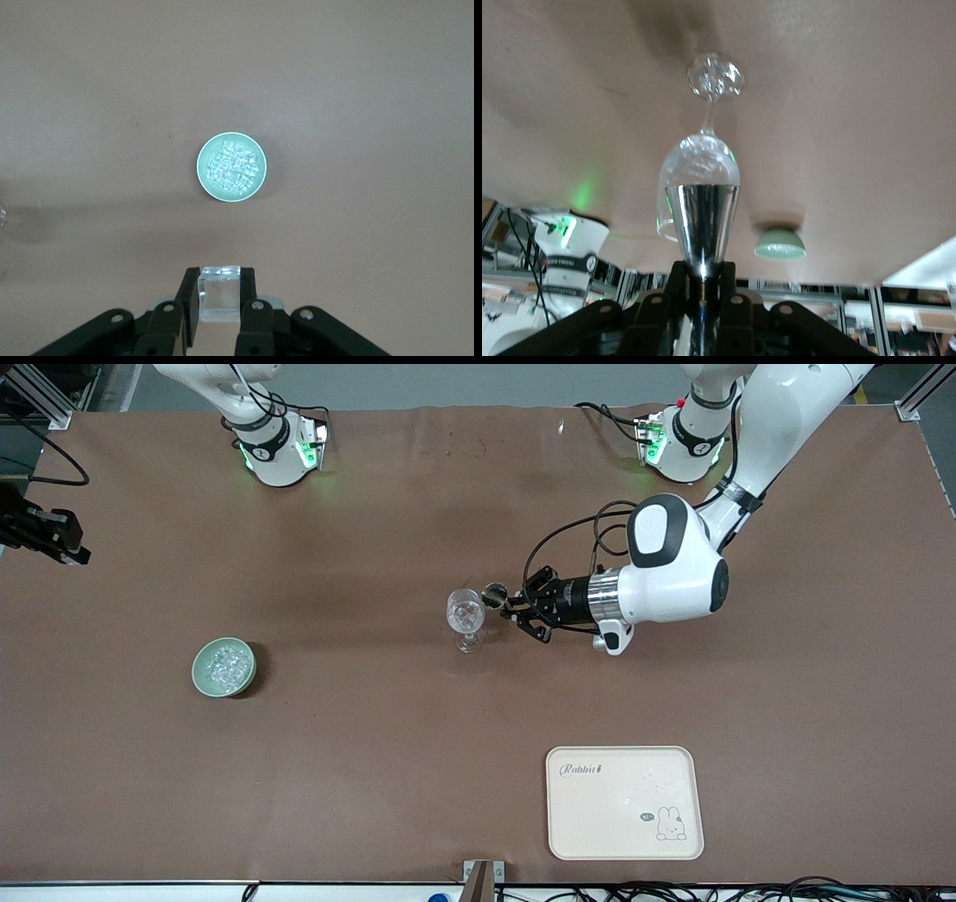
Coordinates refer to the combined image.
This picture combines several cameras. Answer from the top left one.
[INFO] the bowl at (232, 167)_width: 14 cm.
